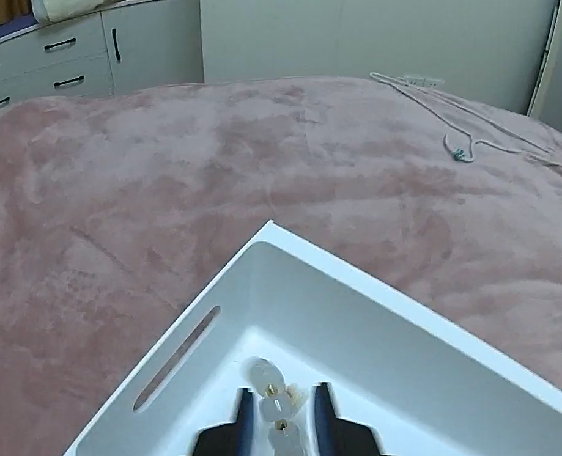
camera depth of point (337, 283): 20.7 centimetres.
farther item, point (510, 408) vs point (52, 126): Point (52, 126).
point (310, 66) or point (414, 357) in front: Point (414, 357).
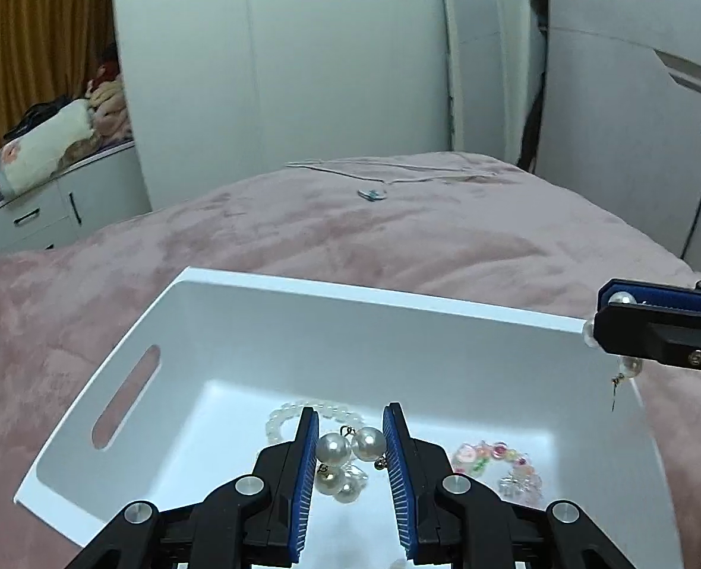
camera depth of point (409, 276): 37.3 centimetres.
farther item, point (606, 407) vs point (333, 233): Point (333, 233).
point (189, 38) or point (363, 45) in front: Point (189, 38).
